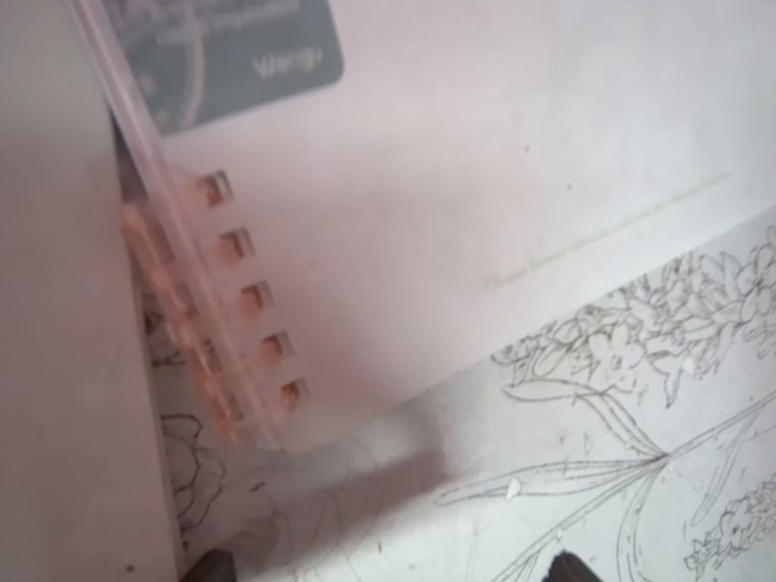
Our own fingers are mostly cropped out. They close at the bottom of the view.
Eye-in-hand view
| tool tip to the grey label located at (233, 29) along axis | 26 millimetres |
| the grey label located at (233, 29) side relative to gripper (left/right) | Left |
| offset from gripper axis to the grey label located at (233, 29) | Left by 27 millimetres, then up by 96 millimetres |
